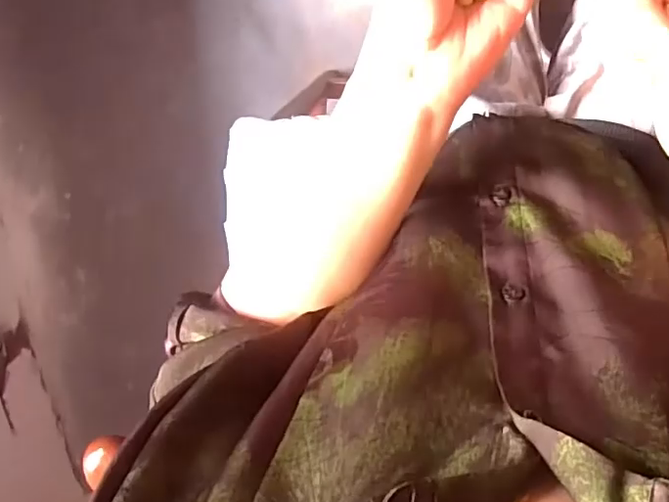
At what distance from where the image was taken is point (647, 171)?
1.104ft

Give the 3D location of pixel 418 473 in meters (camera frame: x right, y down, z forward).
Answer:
(0.029, 0.085, 0.217)

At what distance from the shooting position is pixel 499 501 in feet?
0.669

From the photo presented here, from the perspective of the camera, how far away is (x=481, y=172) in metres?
0.357

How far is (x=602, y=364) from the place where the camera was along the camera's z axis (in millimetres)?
243

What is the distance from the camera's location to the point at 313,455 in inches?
9.47

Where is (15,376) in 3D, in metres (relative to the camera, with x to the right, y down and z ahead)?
(-0.718, 0.266, 1.173)

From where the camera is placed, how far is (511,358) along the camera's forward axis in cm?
25.7

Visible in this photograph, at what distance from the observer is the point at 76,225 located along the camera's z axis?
3.846ft

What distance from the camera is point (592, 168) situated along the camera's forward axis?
33.9 cm

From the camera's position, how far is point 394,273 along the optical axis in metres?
0.307

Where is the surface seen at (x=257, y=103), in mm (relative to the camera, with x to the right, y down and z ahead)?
(-142, -253, 1031)
